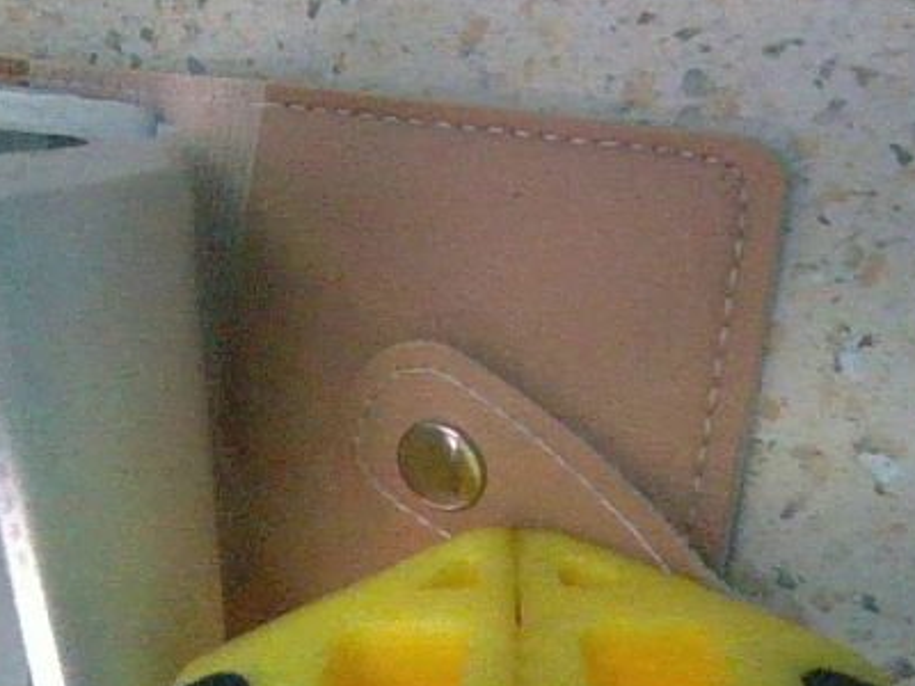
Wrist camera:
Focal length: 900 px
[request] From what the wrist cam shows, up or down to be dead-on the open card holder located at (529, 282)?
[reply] Needs to go up.
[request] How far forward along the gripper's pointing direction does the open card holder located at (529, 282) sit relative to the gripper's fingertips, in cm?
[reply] Roughly 1.5 cm.
